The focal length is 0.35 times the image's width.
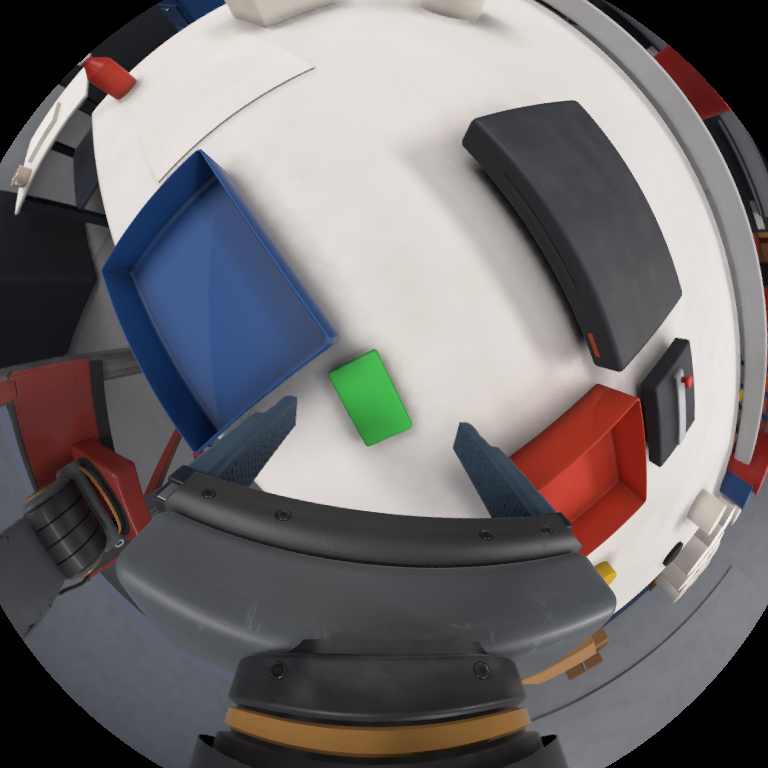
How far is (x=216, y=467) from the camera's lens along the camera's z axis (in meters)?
0.090

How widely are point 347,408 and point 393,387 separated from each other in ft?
0.167

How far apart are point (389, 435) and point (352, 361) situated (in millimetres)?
85

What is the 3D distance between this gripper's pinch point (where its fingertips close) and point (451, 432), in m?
0.122

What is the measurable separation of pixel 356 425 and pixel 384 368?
0.215ft

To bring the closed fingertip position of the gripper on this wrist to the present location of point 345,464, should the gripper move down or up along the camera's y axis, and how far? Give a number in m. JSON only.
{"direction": "down", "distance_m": 0.063}

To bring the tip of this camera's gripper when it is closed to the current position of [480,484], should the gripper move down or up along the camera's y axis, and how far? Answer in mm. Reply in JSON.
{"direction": "down", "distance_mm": 29}

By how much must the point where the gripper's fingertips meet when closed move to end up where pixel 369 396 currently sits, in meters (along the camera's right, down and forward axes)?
(-0.009, -0.019, 0.058)

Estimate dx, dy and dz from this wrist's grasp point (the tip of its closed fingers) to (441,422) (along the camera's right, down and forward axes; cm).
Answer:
(6.9, 1.1, 8.5)

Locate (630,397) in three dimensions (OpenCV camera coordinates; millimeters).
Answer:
(286, 16, 216)

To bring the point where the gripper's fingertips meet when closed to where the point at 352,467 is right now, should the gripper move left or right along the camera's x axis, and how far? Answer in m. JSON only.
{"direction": "left", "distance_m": 0.032}

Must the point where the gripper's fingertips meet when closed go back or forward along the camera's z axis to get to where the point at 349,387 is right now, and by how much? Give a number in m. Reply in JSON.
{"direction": "forward", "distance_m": 0.056}

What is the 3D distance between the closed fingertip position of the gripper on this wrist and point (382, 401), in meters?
0.061

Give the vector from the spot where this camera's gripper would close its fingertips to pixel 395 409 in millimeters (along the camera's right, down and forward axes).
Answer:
(17, -6, 61)

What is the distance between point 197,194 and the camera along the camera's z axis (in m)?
0.217

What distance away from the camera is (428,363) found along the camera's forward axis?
0.276m

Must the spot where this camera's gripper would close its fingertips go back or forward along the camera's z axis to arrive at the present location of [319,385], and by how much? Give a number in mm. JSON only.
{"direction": "forward", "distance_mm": 73}

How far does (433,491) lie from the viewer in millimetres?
312

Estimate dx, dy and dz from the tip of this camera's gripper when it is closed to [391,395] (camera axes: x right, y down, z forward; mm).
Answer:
(13, -20, 58)

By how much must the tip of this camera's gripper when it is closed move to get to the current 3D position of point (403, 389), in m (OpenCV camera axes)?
(0.026, -0.026, 0.075)
